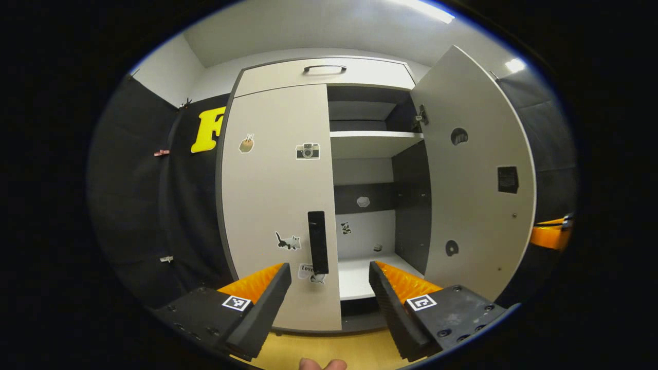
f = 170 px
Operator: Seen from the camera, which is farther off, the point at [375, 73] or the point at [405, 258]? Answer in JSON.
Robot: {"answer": "point at [405, 258]"}
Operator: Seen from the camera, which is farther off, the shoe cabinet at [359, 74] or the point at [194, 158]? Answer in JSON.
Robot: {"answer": "point at [194, 158]"}
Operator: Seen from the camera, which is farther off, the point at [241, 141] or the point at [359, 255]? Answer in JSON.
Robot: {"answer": "point at [359, 255]"}
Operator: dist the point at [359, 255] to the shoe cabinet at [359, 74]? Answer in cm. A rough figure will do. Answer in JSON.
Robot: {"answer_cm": 75}
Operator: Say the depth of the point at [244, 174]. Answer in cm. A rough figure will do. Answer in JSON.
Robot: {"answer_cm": 33}
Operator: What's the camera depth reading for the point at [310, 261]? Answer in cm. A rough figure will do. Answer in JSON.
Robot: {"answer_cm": 33}
